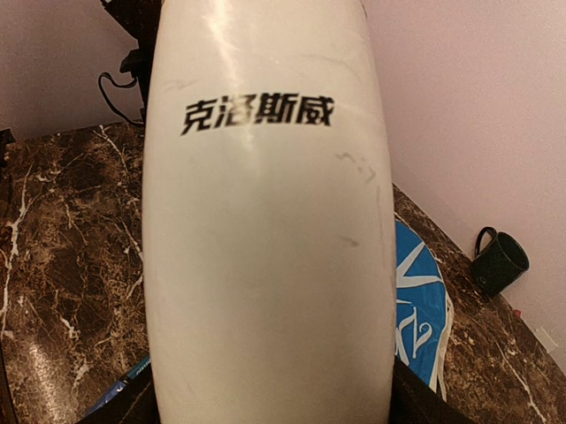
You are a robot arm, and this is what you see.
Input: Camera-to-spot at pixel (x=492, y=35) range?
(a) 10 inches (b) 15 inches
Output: (b) 15 inches
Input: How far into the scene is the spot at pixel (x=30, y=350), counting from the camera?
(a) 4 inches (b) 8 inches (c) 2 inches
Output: (b) 8 inches
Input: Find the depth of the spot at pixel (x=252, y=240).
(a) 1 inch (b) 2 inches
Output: (b) 2 inches
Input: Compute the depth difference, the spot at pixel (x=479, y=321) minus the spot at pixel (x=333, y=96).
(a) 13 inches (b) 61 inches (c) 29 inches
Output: (a) 13 inches
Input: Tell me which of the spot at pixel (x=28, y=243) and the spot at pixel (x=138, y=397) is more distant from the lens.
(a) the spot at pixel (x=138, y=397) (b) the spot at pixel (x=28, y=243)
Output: (b) the spot at pixel (x=28, y=243)
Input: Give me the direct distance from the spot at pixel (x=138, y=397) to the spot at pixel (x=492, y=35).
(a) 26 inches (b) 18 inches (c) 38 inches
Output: (a) 26 inches
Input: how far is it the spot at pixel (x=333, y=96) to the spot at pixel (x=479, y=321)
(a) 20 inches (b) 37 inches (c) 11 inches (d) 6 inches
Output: (a) 20 inches
